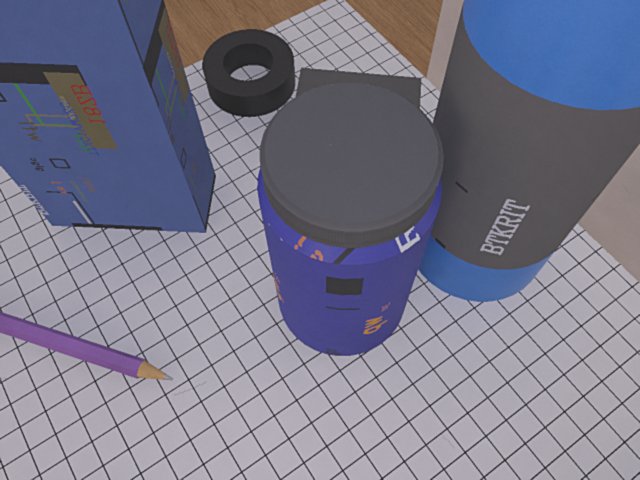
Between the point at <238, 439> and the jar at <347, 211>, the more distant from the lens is the point at <238, 439>.
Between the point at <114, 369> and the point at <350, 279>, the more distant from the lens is the point at <114, 369>.
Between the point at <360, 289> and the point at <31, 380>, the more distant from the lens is the point at <31, 380>.
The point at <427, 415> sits 271mm from the camera.
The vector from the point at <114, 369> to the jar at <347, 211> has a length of 166mm.
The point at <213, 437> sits 267mm from the camera.
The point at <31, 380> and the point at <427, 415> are 196mm apart.
